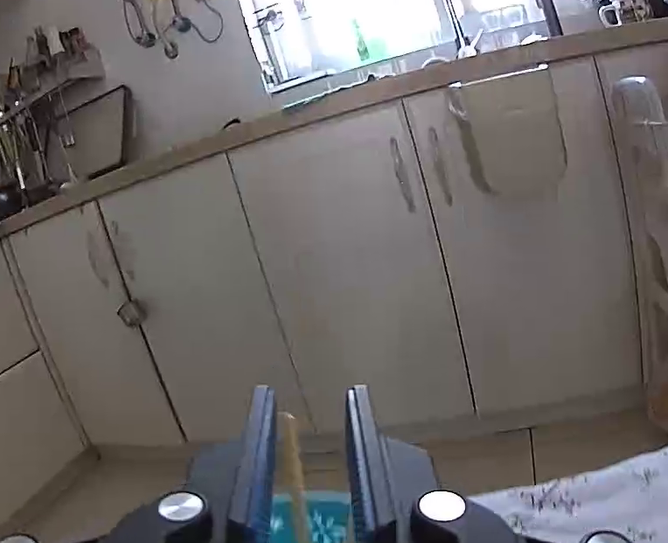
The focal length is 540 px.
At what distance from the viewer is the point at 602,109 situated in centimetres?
84.5

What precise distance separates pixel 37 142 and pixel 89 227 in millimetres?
710

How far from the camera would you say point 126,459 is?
1.406 meters

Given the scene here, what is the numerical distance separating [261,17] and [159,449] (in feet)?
4.260

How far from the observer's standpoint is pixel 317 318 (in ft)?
3.649

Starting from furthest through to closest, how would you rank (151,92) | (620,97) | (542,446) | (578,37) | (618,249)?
(151,92)
(542,446)
(618,249)
(578,37)
(620,97)

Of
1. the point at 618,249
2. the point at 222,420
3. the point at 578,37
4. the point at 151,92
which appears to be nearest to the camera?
the point at 578,37

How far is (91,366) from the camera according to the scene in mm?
1323

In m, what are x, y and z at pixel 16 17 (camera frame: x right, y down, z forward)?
(-1.205, -0.976, 1.627)

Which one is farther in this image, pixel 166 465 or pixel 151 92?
pixel 151 92

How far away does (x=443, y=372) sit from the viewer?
1079mm

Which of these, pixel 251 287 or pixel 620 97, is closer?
pixel 620 97

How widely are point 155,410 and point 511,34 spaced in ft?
4.521

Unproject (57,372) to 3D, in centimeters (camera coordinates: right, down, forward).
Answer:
(-78.4, 28.6, 136.6)

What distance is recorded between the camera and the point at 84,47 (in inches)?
62.46

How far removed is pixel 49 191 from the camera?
153.5cm

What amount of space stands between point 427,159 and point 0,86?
1.655 metres

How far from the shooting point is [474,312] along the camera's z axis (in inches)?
40.22

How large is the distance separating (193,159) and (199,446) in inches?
28.72

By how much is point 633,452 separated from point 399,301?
57.1 cm

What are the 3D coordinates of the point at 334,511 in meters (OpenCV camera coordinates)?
(0.001, 0.084, 0.177)

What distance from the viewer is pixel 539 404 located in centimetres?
104.8

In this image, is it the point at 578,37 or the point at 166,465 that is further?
the point at 166,465
